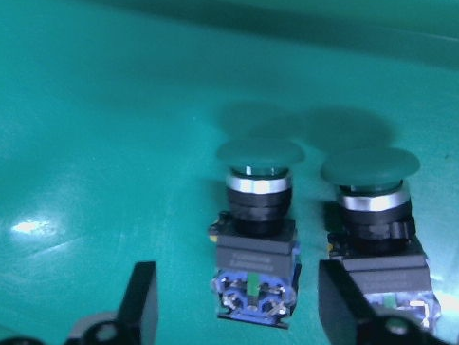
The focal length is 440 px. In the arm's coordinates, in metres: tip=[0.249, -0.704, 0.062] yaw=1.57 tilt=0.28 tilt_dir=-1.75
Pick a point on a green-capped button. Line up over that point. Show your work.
Green-capped button: at (377, 167)
Going straight down, the gripper lands at: (247, 261)
Gap right in the picture ≈ 0.051 m
Gap up in the picture ≈ 0.038 m
Picture right, in the arm's axes = (cos(yaw), sin(yaw)) = (cos(1.57), sin(1.57)) = (0.001, 1.000)
Picture up, in the arm's axes = (-sin(yaw), cos(yaw)) = (-1.000, 0.001)
Move = gap right × picture right + gap up × picture up = 0.051 × (0.001, 1.000) + 0.038 × (-1.000, 0.001) = (-0.038, 0.051) m
Target = tip + move = (0.249, -0.704) + (-0.038, 0.051) = (0.211, -0.653) m
Length of the move = √((-0.038)² + 0.051²) = 0.064 m
Lined up already (within 0.02 m)? 0.064 ≥ 0.02, so no
